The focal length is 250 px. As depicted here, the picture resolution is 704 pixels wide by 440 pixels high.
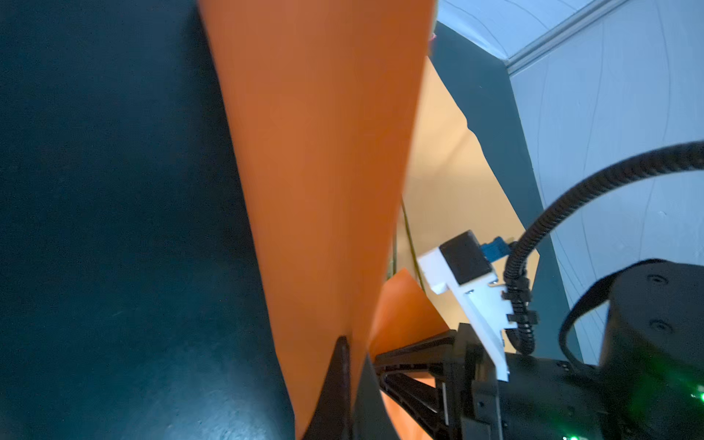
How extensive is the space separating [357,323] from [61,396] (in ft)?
0.562

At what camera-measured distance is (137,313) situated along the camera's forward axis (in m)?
0.155

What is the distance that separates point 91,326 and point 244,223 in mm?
101

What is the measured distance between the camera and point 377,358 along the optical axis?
0.228m

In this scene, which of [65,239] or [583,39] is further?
[583,39]

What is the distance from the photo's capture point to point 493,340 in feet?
0.549

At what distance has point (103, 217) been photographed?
15.5 centimetres

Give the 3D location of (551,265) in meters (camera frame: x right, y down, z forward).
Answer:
(0.412, 0.101, 0.500)

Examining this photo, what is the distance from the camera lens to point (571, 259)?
534 millimetres

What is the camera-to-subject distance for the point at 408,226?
295 mm

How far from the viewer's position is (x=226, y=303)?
182 millimetres

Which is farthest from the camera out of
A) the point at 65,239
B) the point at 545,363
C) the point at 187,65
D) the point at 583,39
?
the point at 583,39

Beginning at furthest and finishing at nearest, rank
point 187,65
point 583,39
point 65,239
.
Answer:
point 583,39, point 187,65, point 65,239

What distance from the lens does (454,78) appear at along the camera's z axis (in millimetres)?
434

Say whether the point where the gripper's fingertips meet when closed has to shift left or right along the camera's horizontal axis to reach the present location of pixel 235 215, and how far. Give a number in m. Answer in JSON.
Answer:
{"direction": "left", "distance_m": 0.090}

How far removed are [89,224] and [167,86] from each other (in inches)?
4.16

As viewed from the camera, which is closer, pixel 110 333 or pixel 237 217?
pixel 110 333

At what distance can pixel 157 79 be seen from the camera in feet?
0.607

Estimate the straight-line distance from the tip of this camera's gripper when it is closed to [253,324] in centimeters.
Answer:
12.3

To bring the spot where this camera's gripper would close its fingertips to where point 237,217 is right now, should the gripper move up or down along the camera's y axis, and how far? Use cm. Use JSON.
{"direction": "up", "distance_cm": 4.7}

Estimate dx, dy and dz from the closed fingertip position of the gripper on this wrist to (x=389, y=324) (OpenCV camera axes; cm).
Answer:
(4.0, 5.1, 14.7)

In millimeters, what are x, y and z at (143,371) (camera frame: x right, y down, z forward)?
(-127, 92, 152)

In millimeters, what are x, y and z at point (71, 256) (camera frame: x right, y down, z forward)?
(-163, 25, 144)

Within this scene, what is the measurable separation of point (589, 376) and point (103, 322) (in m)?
0.304

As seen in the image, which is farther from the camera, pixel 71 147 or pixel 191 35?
pixel 191 35

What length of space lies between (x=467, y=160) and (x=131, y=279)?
1.391 feet

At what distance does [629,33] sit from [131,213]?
81.2 cm
